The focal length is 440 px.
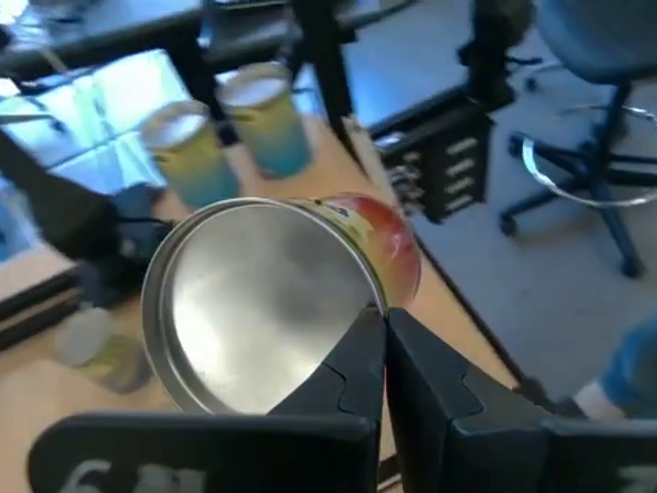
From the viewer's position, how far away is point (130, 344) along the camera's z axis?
512 millimetres

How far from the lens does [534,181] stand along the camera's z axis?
165.0 centimetres

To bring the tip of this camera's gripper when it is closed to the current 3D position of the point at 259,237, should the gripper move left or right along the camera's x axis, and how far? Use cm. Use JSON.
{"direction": "left", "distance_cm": 3.4}

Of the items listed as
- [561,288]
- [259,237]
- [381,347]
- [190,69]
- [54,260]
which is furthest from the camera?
[561,288]

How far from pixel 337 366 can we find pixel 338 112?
20.42 inches

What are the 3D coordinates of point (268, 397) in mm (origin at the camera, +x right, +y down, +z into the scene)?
(-18, 46, 136)

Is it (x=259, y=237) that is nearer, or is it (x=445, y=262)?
(x=259, y=237)

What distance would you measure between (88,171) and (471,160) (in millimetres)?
2196

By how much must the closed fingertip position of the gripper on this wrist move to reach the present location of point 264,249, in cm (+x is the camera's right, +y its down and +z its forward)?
(-3.2, -1.9, 2.4)

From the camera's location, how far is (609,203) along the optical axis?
1.380m

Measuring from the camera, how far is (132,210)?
0.691 metres

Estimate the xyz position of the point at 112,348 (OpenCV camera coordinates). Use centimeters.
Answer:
(-23.3, 11.0, 48.2)

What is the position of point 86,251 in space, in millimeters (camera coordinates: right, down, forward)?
(-304, 6, 563)

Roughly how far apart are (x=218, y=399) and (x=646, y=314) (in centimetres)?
150.6

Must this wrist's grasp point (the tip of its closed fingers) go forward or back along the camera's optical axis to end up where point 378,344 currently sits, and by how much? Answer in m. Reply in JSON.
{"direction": "back", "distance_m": 0.026}

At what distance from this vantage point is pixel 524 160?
167.1cm

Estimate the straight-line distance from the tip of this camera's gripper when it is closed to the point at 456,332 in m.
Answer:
0.249

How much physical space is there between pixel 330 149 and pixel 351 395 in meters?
0.454

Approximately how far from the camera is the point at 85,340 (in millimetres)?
478

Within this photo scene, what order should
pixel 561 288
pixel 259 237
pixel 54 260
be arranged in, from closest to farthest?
pixel 259 237 → pixel 54 260 → pixel 561 288

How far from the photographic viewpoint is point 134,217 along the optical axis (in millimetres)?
675

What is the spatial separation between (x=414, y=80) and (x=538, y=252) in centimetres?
113.6

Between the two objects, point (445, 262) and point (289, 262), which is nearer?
point (289, 262)

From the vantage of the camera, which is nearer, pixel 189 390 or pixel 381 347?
pixel 381 347

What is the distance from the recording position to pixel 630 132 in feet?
5.247

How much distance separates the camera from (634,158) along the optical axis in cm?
143.6

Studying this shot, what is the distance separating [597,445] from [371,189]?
0.419 metres
